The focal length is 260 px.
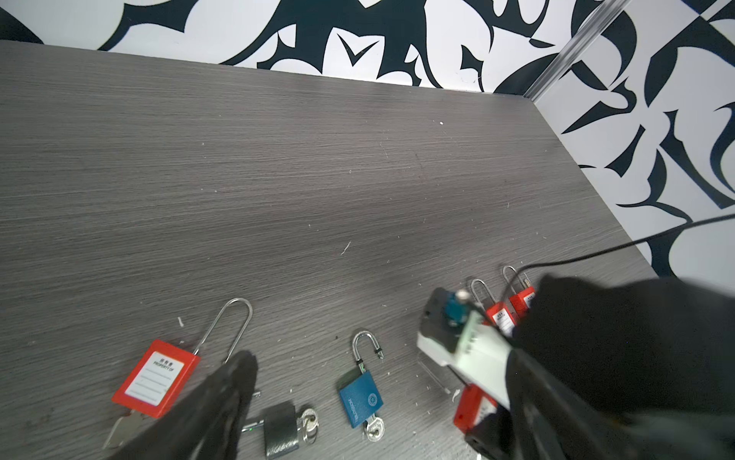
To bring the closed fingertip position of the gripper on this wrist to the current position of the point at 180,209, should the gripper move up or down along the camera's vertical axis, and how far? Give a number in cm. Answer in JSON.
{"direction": "up", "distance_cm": 6.3}

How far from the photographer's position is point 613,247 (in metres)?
0.56

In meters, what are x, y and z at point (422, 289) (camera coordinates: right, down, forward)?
(0.064, 0.092, 0.360)

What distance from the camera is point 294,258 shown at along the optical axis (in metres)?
0.32

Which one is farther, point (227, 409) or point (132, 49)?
point (132, 49)

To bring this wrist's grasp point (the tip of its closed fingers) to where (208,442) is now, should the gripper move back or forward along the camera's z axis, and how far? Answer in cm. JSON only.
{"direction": "back", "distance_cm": 1.7}

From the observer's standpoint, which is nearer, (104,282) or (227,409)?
(227,409)

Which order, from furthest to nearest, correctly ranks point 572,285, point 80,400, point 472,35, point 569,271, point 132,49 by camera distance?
point 472,35 → point 569,271 → point 132,49 → point 80,400 → point 572,285

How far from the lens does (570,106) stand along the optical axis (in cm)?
73.8

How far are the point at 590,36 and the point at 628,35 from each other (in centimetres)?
7.6

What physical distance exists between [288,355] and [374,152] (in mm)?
319

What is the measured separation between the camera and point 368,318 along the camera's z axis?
31.6 centimetres

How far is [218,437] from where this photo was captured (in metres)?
0.08

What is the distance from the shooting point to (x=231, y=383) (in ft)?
0.27

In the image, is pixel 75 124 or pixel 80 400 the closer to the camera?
pixel 80 400

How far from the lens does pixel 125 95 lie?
347mm

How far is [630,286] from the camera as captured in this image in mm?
100

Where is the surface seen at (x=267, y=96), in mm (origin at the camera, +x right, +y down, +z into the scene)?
(-185, -193, 430)

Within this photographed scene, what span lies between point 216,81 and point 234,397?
1.533 ft

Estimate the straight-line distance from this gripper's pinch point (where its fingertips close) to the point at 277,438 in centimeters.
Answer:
20.8

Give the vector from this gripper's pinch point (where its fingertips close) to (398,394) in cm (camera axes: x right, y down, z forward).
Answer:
(2.4, 13.2, 19.4)

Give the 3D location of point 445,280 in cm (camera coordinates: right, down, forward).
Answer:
(10.1, 8.4, 37.9)

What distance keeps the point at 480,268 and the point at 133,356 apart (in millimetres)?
428

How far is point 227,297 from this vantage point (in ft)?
0.91

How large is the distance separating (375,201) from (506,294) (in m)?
0.25

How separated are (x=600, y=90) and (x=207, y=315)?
0.95m

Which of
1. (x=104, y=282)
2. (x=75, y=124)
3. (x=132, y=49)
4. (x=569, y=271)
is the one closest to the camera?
(x=104, y=282)
